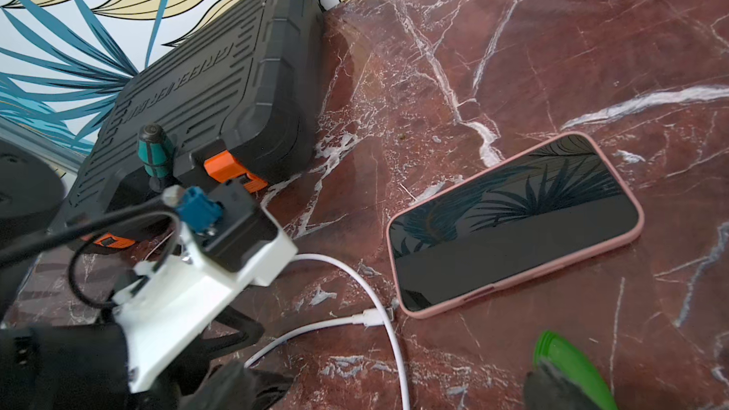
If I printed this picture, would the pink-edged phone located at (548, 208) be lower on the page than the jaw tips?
No.
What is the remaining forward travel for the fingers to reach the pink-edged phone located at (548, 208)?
The approach-axis offset between the TCP and the pink-edged phone located at (548, 208) is 11.7 centimeters.
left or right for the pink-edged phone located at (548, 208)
The side of the gripper that the pink-edged phone located at (548, 208) is on is the right.
